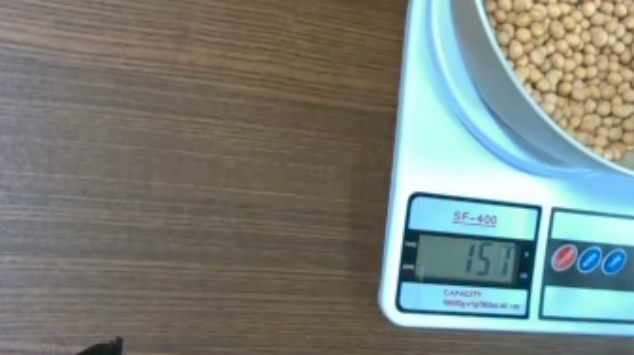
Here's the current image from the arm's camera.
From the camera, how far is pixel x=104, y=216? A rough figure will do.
280 mm
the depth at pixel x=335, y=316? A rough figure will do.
288 mm
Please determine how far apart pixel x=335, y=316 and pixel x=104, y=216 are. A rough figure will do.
109 mm
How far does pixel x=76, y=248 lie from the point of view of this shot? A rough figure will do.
278 mm
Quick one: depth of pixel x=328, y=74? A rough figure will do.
299 mm
